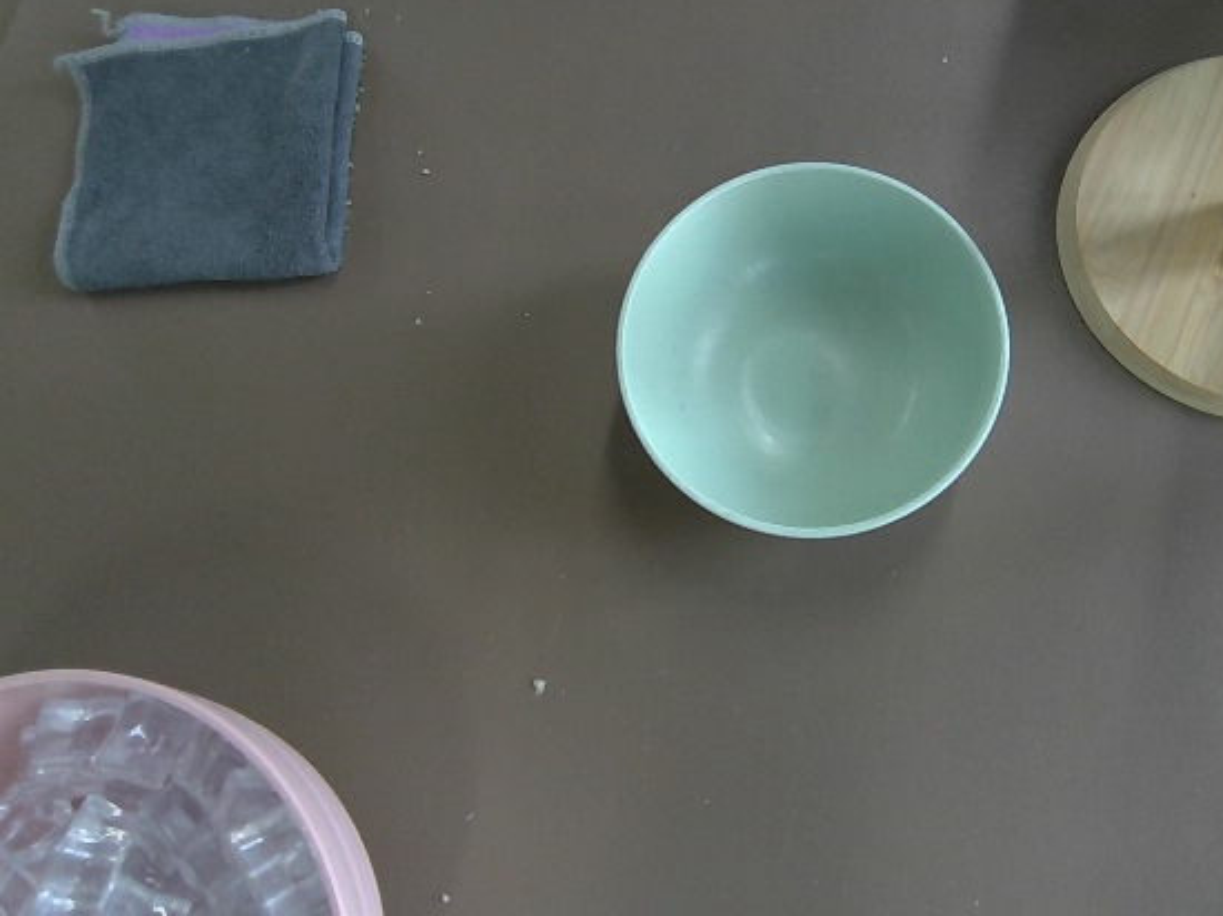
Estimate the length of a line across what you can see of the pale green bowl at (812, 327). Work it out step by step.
Physical size ≈ 13.3 cm
Edges: (619, 350), (1008, 350)
Size in the image = 1008 − 619 = 389 px
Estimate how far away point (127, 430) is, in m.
0.43
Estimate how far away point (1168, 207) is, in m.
0.40
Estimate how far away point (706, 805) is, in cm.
37.3
